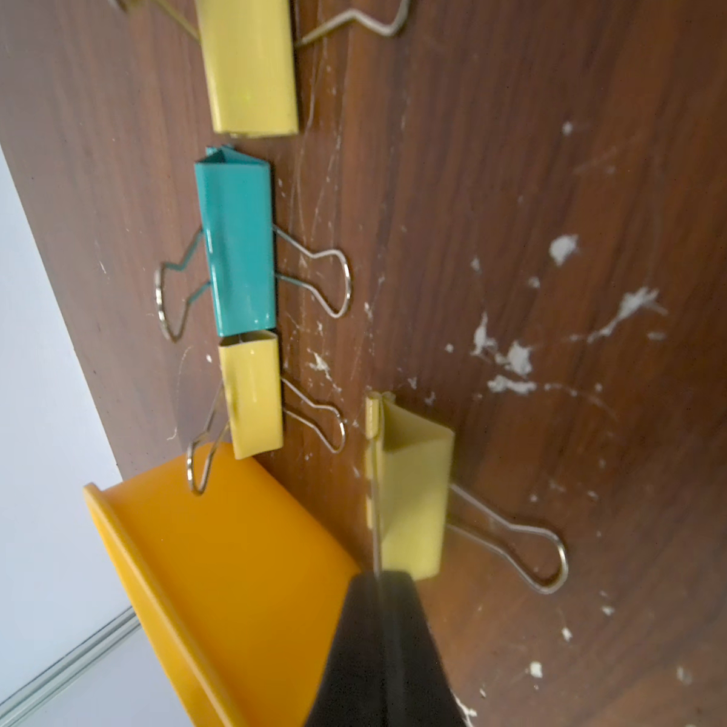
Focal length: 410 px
The sideways direction that takes the gripper away from the yellow binder clip seen at column 245, row 28 is right.
Increasing the gripper's distance from the teal binder clip seen at column 232, row 177 requires a lateral move to the right.
In image terms, the vertical direction the yellow binder clip seen at column 245, row 28 must move to reach the teal binder clip seen at column 232, row 177 is down.
